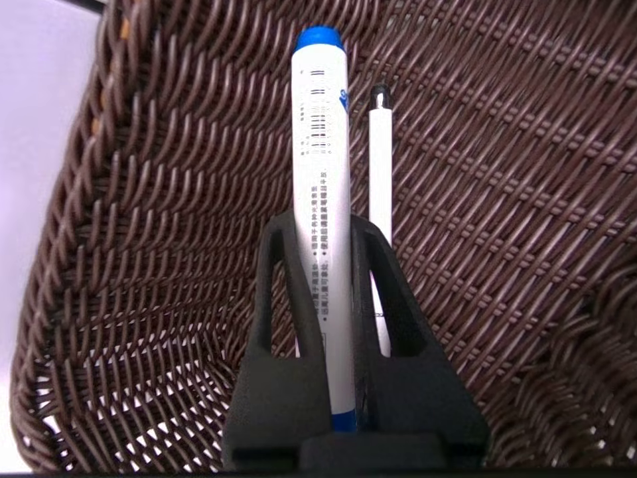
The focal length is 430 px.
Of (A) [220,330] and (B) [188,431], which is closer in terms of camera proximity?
(B) [188,431]

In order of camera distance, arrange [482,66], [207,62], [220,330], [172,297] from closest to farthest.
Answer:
1. [207,62]
2. [482,66]
3. [172,297]
4. [220,330]

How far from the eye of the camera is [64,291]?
0.15m

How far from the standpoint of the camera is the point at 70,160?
133 millimetres

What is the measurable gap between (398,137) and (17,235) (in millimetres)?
151

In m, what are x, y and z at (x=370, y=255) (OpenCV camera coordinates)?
(0.018, 0.006, 0.154)

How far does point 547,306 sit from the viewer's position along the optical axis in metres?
0.15

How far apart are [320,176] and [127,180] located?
6.7 centimetres

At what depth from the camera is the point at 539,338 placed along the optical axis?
0.16 meters

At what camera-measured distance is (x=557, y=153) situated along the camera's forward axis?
0.492ft

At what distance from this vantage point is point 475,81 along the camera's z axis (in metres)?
0.16

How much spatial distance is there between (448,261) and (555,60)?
78mm

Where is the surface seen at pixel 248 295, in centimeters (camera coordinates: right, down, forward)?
(-3.8, 3.0, 23.0)

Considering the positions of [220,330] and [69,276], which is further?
[220,330]

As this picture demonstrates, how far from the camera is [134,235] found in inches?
6.28

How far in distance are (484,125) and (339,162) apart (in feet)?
0.18

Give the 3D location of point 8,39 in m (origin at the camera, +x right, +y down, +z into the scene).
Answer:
(-0.084, -0.054, 0.110)

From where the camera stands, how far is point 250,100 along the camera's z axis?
0.16 meters

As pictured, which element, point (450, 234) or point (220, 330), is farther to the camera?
point (220, 330)

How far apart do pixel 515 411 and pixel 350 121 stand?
0.426 feet

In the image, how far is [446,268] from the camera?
172mm

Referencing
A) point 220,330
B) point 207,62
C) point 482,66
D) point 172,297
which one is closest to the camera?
point 207,62

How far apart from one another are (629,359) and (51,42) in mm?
186
